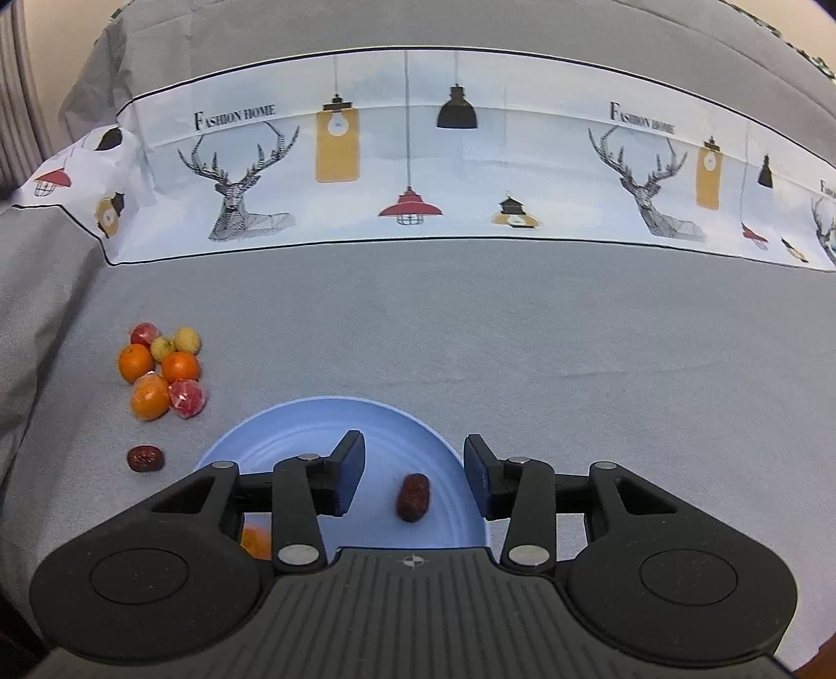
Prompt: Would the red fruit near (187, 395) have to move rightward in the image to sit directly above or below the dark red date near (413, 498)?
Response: Yes

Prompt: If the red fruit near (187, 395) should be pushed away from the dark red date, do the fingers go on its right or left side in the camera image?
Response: Right

